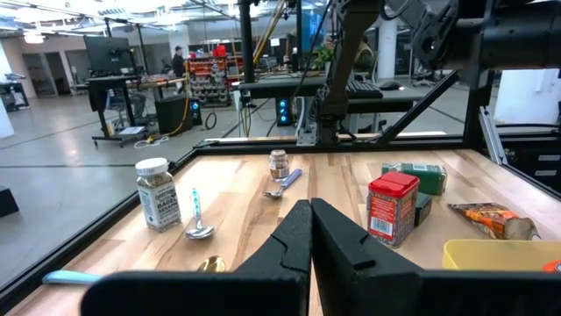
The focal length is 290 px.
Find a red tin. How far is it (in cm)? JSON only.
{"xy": [392, 206], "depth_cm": 35.3}
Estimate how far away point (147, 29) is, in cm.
477.7
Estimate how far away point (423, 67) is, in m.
0.34
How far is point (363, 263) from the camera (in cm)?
6.0
